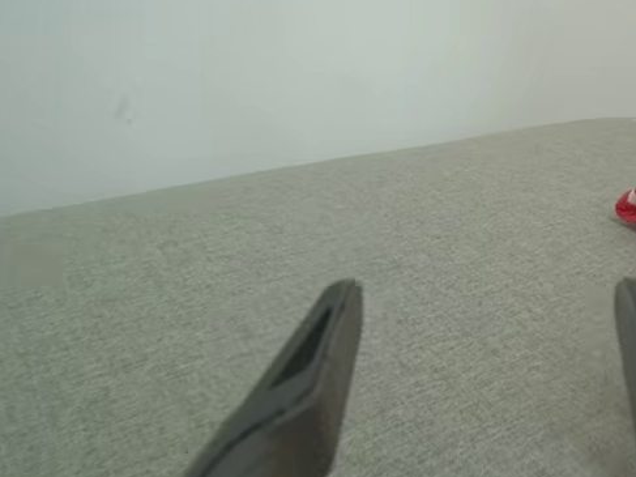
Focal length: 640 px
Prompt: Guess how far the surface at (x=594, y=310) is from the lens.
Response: Approximately 26.0 centimetres

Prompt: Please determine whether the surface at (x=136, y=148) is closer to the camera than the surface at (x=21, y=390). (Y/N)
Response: N

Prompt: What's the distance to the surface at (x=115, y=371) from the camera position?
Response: Approximately 23.4 centimetres

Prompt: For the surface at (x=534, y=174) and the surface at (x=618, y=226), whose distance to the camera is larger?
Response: The surface at (x=534, y=174)

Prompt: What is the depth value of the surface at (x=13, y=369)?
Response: Approximately 23.5 centimetres

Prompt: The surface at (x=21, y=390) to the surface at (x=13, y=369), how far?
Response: Approximately 1.2 centimetres

